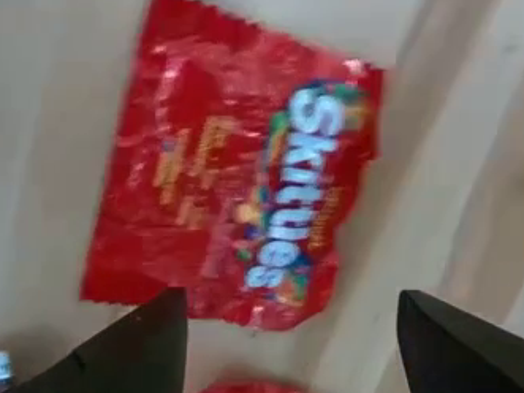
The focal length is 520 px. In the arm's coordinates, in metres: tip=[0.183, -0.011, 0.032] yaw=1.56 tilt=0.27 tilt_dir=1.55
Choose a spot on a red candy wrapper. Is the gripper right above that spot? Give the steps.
Red candy wrapper: pixel (230, 184)
Going straight down, the gripper lands at: (249, 247)
Error right in the picture: about -0.005 m
Error up in the picture: about 0.018 m
Picture right, in the arm's axes = (cos(yaw), sin(yaw)) = (cos(1.56), sin(1.56)) = (0.011, 1.000)
Picture up, in the arm's axes = (-sin(yaw), cos(yaw)) = (-1.000, 0.011)
Move = error right * picture right + error up * picture up = -0.005 * (0.011, 1.000) + 0.018 * (-1.000, 0.011) = (-0.018, -0.005) m
Goal = tip + move = (0.183, -0.011) + (-0.018, -0.005) = (0.165, -0.016) m
Length of the move = sqrt((-0.018)^2 + (-0.005)^2) = 0.019 m
Lined up (within 0.02 m)? 0.019 < 0.02, so yes
